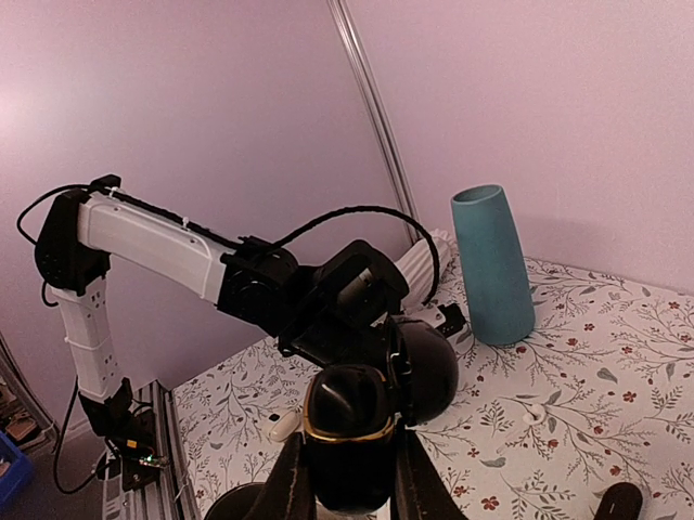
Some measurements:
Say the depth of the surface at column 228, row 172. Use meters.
0.727 m
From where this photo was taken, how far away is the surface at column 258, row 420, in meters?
0.514 m
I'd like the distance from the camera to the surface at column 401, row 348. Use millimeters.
84 mm
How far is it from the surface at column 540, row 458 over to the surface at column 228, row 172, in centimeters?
72.4 cm
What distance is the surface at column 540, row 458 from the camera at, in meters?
0.307 m
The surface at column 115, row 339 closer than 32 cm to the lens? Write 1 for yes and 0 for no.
0
